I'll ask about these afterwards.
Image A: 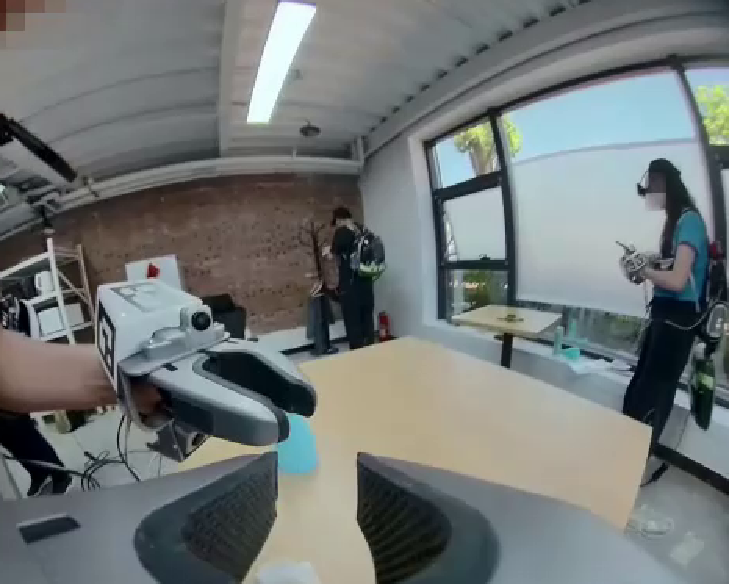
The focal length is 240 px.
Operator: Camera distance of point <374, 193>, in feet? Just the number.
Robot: 10.9
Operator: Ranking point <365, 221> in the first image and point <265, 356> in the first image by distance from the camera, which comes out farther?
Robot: point <365, 221> in the first image
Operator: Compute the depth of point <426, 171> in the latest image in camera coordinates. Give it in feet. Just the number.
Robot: 9.1
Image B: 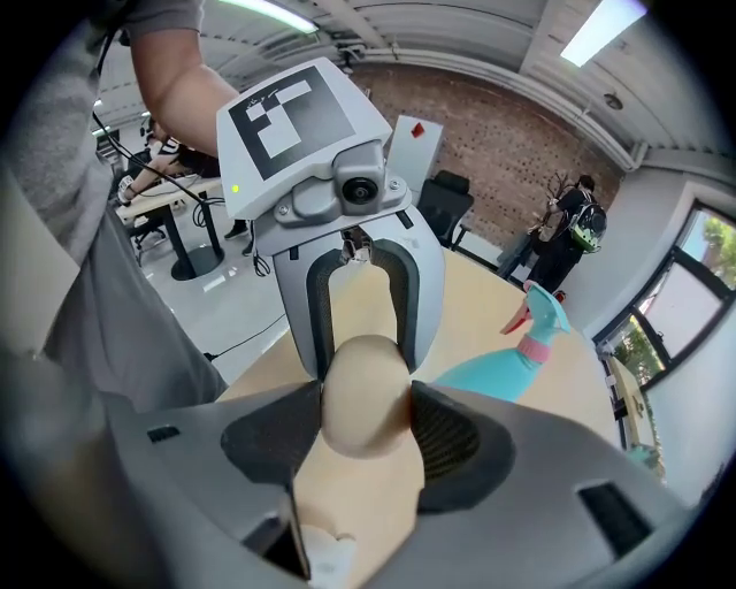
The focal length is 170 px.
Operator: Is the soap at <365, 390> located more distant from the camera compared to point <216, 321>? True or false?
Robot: false
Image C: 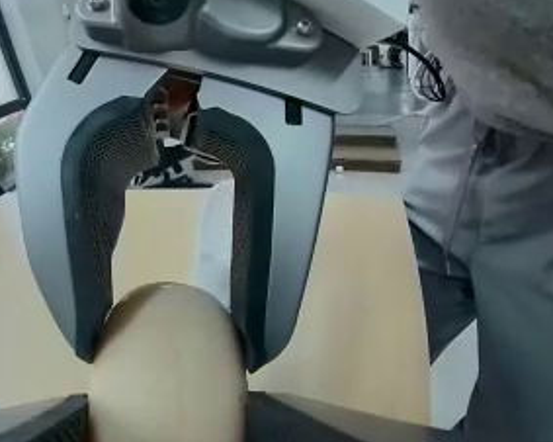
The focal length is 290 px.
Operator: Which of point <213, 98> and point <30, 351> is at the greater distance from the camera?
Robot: point <30, 351>
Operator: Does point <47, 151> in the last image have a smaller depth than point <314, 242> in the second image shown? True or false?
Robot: true
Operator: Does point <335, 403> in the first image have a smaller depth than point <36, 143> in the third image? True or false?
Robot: false
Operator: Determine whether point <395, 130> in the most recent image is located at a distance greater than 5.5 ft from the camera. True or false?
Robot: true
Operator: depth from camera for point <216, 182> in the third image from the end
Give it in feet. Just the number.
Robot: 8.5
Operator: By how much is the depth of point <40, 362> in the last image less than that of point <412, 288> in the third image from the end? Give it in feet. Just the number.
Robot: 9.2
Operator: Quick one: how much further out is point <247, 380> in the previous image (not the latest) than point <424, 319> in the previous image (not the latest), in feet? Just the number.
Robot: 0.2
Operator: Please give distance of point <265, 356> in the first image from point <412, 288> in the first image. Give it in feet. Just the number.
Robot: 9.5
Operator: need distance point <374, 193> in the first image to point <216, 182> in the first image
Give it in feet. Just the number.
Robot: 6.8
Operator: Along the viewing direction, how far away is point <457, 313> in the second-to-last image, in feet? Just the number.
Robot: 1.1
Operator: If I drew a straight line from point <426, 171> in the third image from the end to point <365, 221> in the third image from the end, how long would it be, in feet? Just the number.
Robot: 3.8
